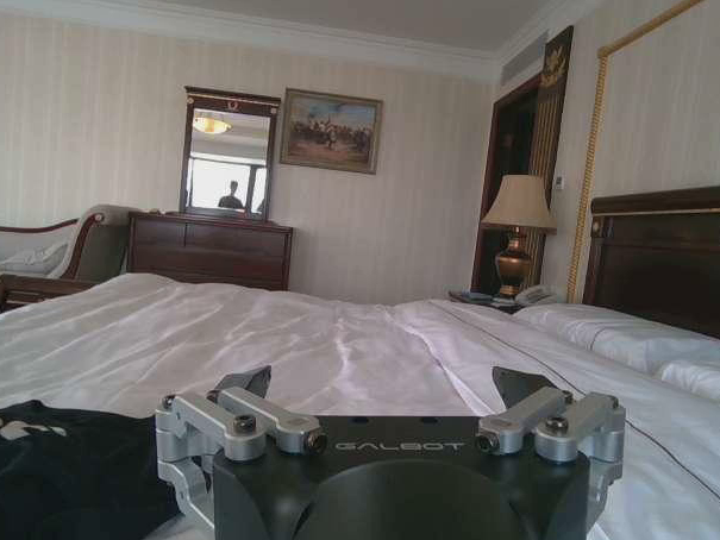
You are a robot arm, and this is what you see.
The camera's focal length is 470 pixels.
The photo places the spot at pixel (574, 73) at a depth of 2.60 m.
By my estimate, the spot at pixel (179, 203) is 3.54 m from the camera.
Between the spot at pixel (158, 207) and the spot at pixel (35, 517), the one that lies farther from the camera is the spot at pixel (158, 207).
